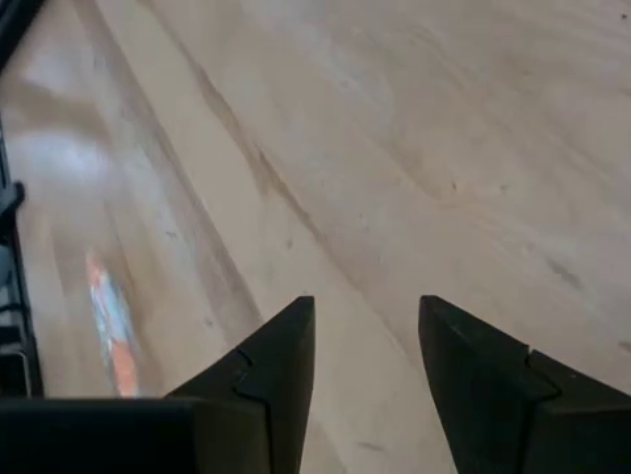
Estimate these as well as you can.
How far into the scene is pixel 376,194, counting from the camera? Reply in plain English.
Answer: Approximately 0.183 m.
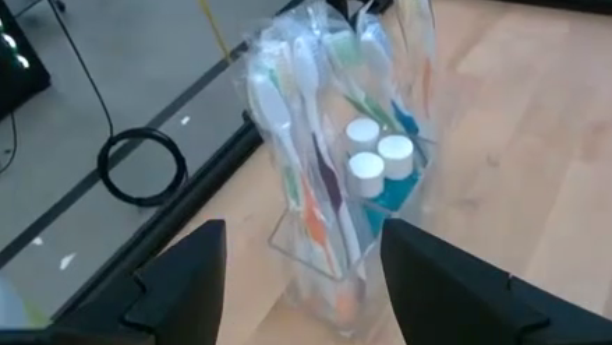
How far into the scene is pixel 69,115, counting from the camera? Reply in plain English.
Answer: Approximately 1.972 m.
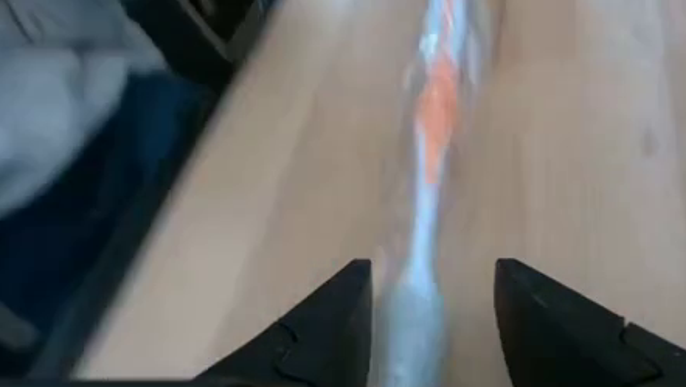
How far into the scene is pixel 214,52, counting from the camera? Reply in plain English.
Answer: Approximately 0.205 m.
